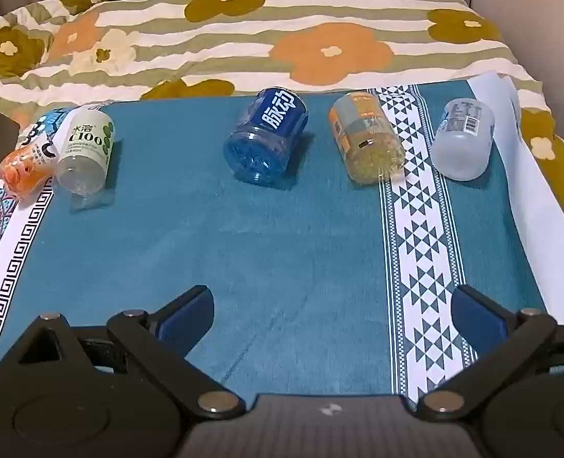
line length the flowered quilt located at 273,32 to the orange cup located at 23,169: 744 millimetres
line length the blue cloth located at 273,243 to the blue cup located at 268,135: 100 millimetres
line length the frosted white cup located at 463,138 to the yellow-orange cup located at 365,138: 95 millimetres
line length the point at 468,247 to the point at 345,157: 144 millimetres
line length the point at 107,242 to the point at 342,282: 242 millimetres
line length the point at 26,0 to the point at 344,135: 1754 millimetres
